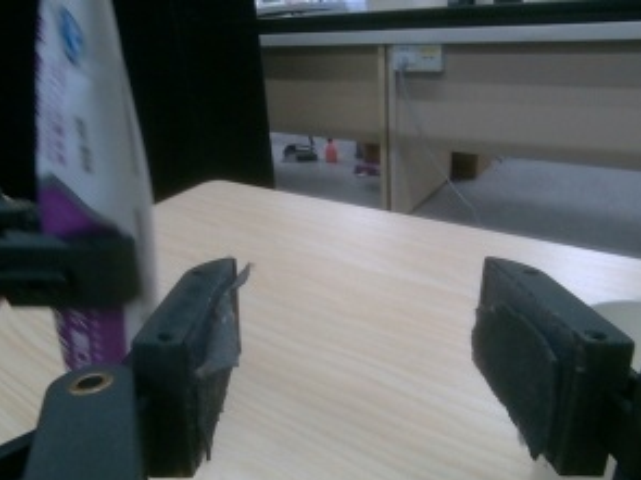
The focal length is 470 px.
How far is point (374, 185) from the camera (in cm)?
229.2
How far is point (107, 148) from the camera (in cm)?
13.2
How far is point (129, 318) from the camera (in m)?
0.16
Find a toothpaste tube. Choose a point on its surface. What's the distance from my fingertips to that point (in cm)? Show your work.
Where the fingertips would meet: pixel (354, 289), depth ≈ 11.2 cm
Toothpaste tube: pixel (92, 163), depth ≈ 13.5 cm
Forward = object depth − fingertip depth = 13.5 − 11.2 = 2.3 cm
Right of the fingertips ≈ -7.3 cm
Down from the fingertips ≈ -3.4 cm
Straight-line distance = √(forward² + right² + down²) = √(2.3² + (-7.3)² + (-3.4)²) = 8.4 cm
